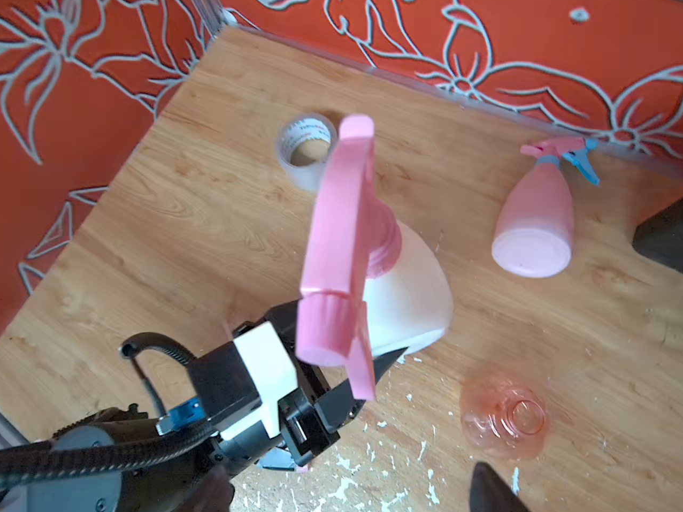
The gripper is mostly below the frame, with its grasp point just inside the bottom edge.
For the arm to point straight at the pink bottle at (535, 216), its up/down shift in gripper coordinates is 3.0cm down.
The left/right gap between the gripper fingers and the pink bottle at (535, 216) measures 19.7cm right.
